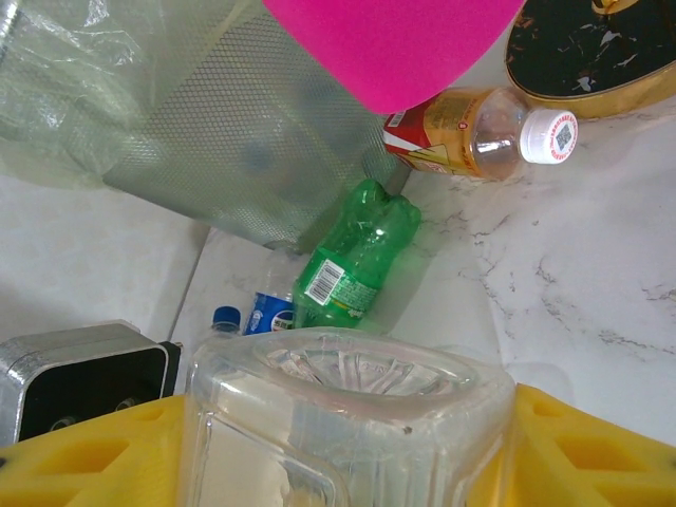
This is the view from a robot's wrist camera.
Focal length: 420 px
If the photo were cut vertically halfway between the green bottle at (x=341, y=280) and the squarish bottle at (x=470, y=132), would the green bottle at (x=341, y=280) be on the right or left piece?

left

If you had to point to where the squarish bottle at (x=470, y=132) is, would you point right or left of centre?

right

